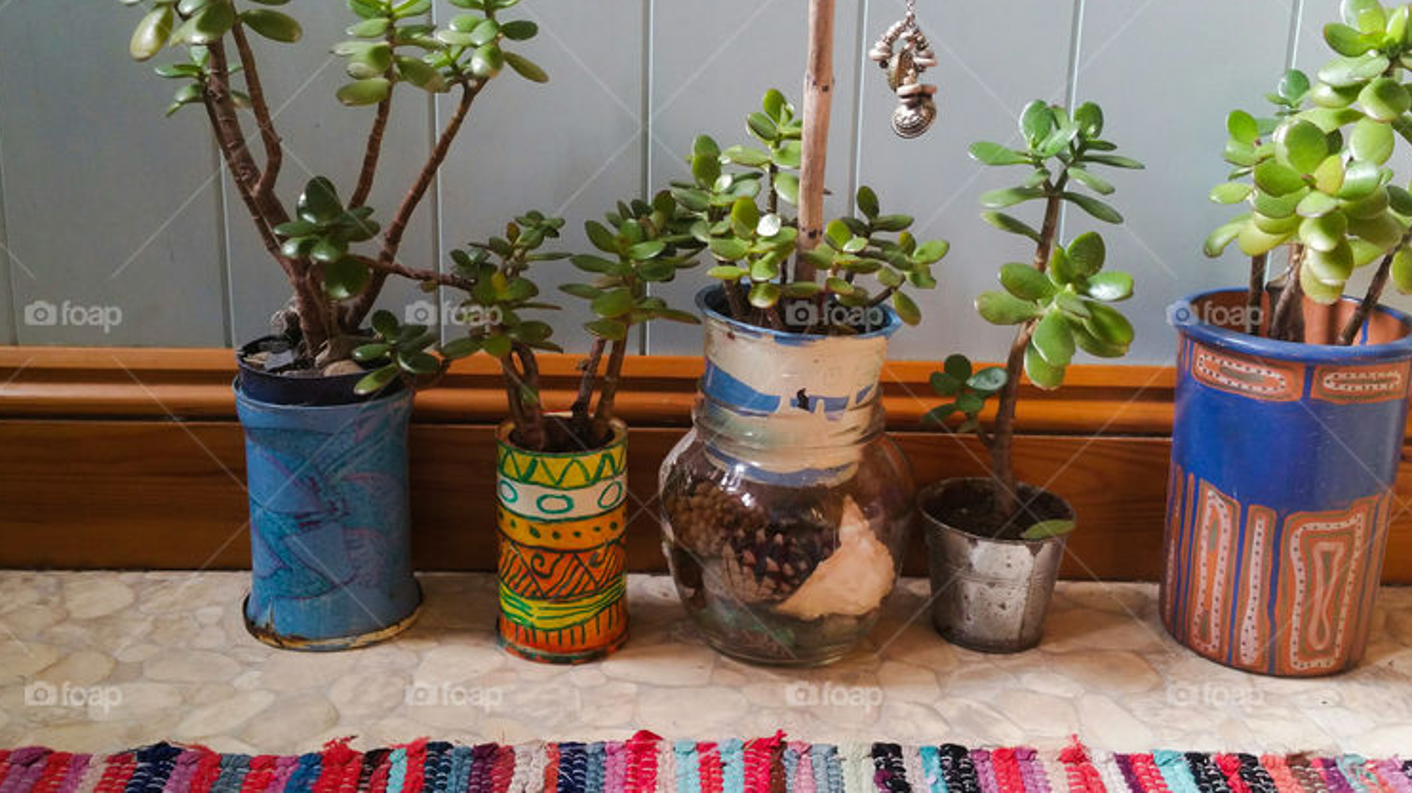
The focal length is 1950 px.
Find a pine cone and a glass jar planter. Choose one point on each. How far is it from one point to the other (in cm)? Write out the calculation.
Pine cone: pixel (756, 537), depth ≈ 99.6 cm
Glass jar planter: pixel (784, 493), depth ≈ 99.7 cm
Difference in the image plane ≈ 2.7 cm
Depth difference = 99.7 - 99.6 = 0.1 cm
Straight-line distance = sqrt(difference in the image plane^2 + depth difference^2) = sqrt(2.7^2 + 0.1^2) = 2.7 cm
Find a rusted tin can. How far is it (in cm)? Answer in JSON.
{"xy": [328, 520], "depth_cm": 101.0}
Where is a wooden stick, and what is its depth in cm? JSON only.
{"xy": [823, 44], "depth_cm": 97.6}
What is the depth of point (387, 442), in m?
1.020
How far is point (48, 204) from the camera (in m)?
1.082
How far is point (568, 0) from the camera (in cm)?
107.0
